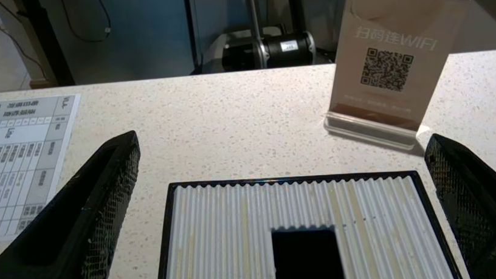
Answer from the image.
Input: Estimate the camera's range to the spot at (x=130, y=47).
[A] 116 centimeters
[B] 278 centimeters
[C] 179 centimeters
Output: C
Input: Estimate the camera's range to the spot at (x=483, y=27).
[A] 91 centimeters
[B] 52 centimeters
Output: A
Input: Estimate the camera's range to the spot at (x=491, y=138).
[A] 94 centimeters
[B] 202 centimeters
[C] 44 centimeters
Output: C
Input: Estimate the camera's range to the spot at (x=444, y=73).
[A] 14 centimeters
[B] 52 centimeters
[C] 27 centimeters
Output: B
